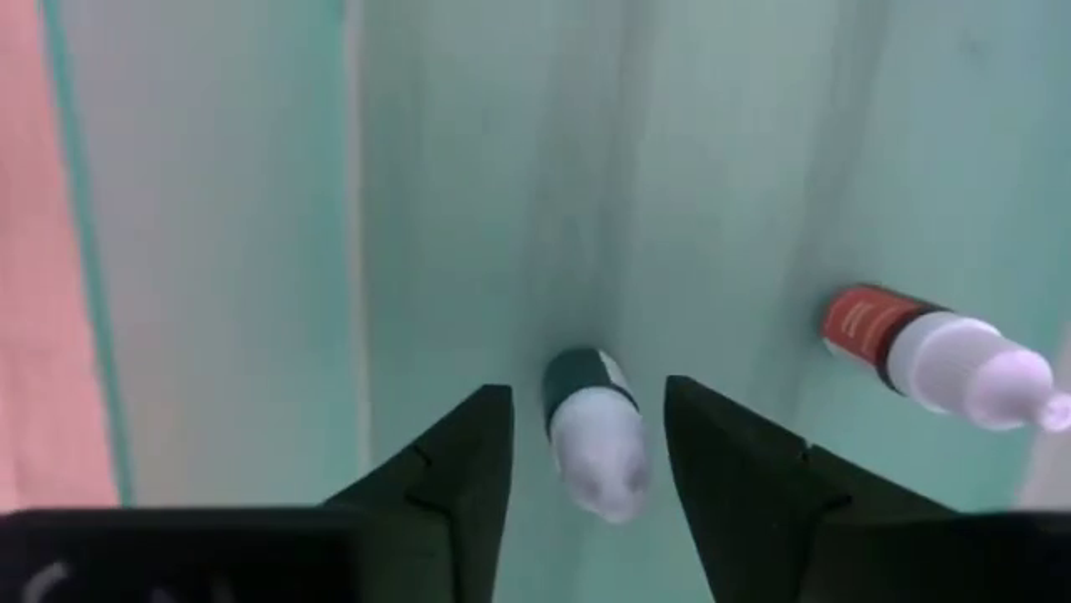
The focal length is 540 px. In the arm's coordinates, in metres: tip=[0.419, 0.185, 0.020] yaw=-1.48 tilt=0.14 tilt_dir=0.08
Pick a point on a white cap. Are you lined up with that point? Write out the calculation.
White cap: pixel (973, 376)
Where the gripper would land: (590, 395)
Offset right in the image ≈ 0.061 m
Offset up in the image ≈ 0.011 m
Image right, in the arm's axes = (cos(yaw), sin(yaw)) = (cos(-1.48), sin(-1.48)) = (0.091, -0.996)
Image up, in the arm's axes = (-sin(yaw), cos(yaw)) = (0.996, 0.091)
Move = offset right × image right + offset up × image up = 0.061 × (0.091, -0.996) + 0.011 × (0.996, 0.091) = (0.017, -0.060) m
New position = tip + move = (0.419, 0.185) + (0.017, -0.060) = (0.436, 0.125) m
Distance to move = √(0.017² + (-0.060)²) = 0.062 m
Lined up (within 0.02 m)? 0.062 ≥ 0.02, so no
